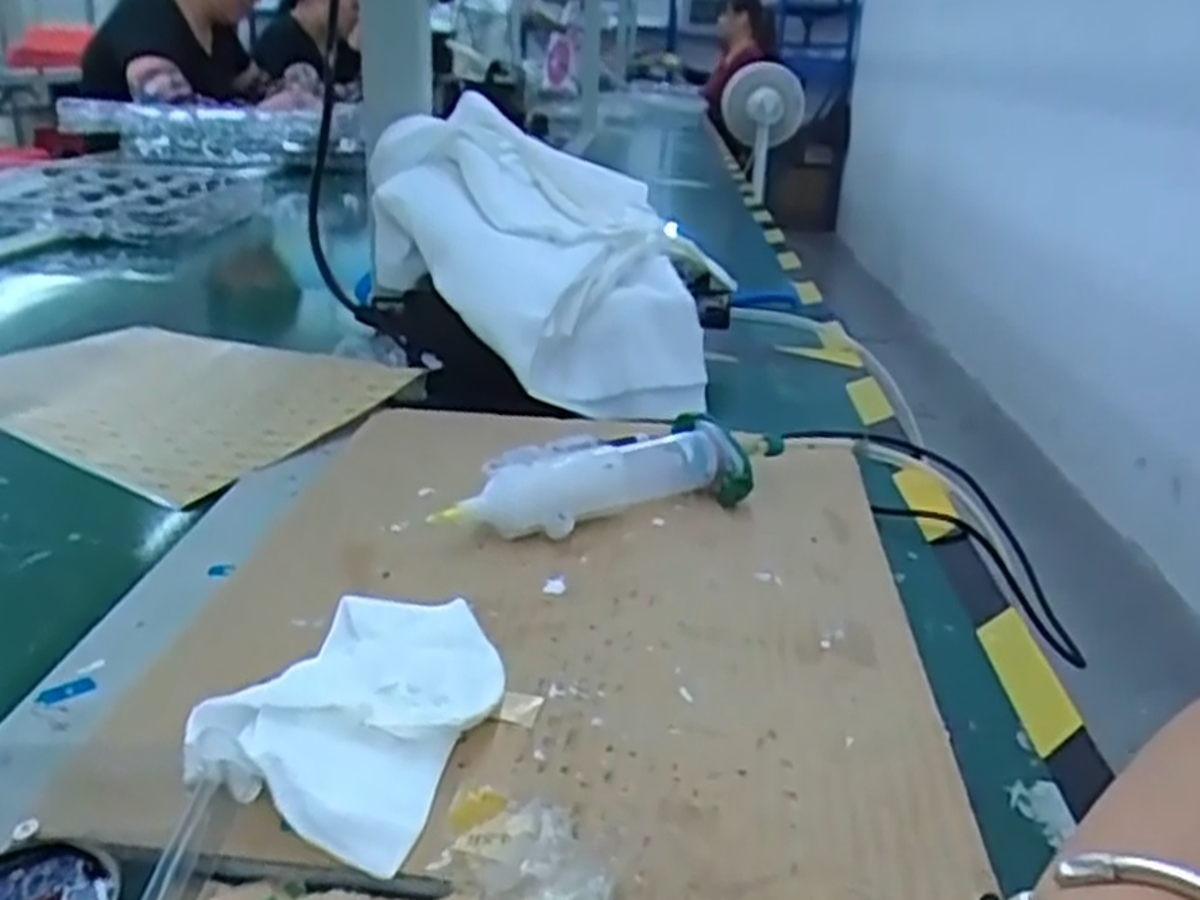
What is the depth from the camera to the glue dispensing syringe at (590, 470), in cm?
45.1
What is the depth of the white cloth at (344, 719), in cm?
31.0
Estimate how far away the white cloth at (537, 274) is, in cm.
64.1
